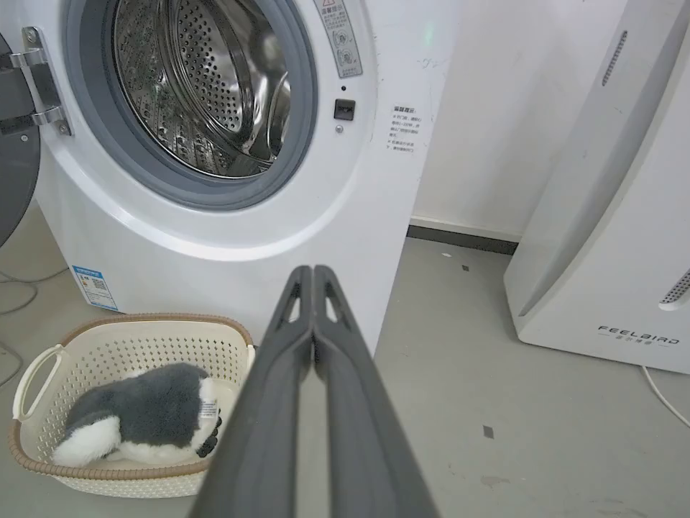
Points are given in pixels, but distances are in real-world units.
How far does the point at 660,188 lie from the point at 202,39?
83.1cm

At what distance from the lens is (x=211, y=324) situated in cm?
55.0

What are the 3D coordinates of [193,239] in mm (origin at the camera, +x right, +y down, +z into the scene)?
(-240, -31, 541)

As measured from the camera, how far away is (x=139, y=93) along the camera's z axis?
1.773 ft

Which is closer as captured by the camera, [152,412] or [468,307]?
[152,412]

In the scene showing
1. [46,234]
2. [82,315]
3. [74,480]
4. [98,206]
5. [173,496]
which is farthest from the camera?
[46,234]

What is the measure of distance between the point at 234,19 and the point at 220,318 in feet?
1.920

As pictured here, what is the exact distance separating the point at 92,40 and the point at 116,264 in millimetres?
352

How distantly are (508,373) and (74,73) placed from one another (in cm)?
86.8

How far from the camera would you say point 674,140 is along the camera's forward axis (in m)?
0.473

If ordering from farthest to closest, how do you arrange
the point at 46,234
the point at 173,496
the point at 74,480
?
the point at 46,234, the point at 173,496, the point at 74,480

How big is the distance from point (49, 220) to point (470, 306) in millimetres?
877

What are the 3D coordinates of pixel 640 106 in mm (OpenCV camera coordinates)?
(395, -205, 496)

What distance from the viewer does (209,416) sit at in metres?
0.469

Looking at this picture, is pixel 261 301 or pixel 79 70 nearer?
pixel 79 70

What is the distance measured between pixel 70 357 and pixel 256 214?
35.7cm

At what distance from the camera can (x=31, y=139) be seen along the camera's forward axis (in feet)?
1.378

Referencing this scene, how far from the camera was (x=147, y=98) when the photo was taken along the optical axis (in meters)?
0.572

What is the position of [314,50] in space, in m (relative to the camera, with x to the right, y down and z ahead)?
(-0.031, -0.217, 0.361)

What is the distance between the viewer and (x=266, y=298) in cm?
57.0

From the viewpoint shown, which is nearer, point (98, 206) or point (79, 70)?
point (79, 70)

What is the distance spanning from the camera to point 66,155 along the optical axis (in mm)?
482

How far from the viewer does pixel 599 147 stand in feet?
1.890
